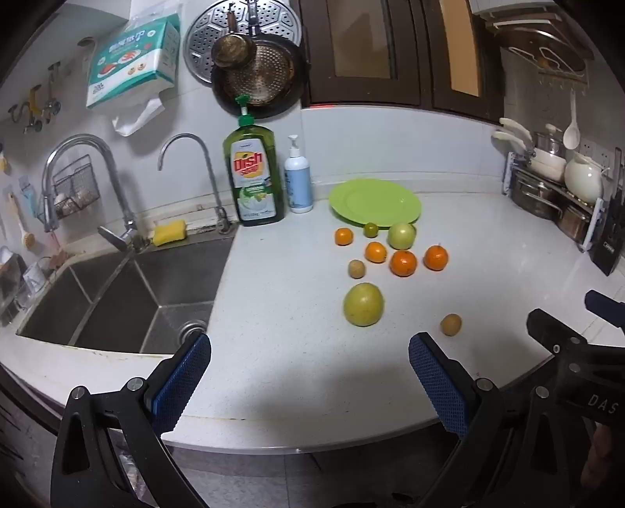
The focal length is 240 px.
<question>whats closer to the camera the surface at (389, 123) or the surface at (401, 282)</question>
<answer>The surface at (401, 282)</answer>
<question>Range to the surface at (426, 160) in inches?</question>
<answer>About 23.4 inches</answer>
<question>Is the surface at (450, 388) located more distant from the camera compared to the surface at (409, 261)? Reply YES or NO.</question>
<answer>NO</answer>
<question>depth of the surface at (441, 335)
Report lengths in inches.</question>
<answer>About 9.9 inches</answer>
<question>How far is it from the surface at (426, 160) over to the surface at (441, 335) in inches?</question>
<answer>About 21.7 inches</answer>
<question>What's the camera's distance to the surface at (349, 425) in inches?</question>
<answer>About 7.3 inches</answer>
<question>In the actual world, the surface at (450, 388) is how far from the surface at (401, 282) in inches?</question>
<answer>About 11.3 inches</answer>
